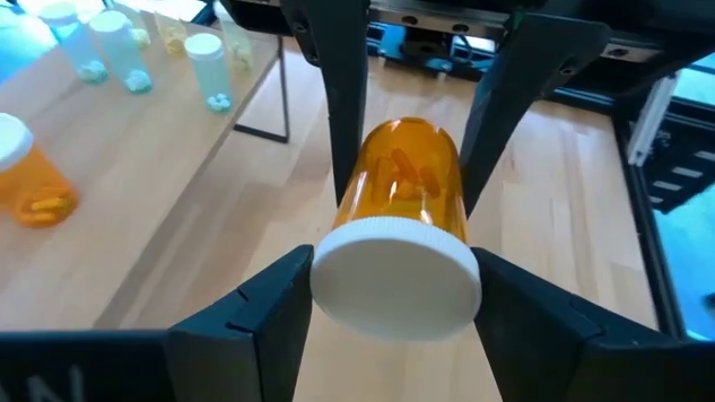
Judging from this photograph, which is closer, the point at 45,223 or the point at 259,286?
the point at 259,286

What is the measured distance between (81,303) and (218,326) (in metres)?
0.226

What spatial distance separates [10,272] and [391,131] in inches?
10.31

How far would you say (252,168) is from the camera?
48.0cm

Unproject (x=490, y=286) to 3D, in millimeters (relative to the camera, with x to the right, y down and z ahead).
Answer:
(34, 22, 92)

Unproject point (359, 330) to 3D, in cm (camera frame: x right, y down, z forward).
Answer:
(0.1, 3.7, 10.3)

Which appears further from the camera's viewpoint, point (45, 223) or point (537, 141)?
point (537, 141)

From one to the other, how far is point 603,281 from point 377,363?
300mm

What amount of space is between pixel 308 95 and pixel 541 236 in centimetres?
39.2

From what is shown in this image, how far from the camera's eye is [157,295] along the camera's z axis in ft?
1.229

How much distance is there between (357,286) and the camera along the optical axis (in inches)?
3.73

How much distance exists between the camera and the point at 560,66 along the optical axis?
12.5 cm

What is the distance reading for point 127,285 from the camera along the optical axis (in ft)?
0.784

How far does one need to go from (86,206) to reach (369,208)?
0.255 metres

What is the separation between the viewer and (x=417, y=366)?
36.2cm

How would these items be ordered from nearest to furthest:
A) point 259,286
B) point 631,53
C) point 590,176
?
point 259,286, point 631,53, point 590,176

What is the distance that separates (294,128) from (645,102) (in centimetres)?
56.9

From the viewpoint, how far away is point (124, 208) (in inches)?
10.44

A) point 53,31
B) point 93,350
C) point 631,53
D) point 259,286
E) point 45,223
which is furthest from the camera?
point 53,31

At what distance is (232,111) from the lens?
12.96 inches

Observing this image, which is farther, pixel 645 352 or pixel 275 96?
pixel 275 96

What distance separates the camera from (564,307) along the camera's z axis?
0.224ft

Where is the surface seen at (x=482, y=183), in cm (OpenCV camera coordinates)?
(4.6, -0.6, 13.4)
